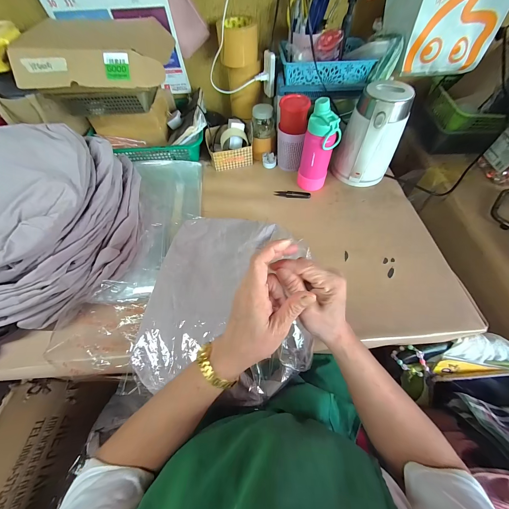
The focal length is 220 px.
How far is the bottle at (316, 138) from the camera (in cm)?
56.5
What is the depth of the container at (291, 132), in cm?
62.9
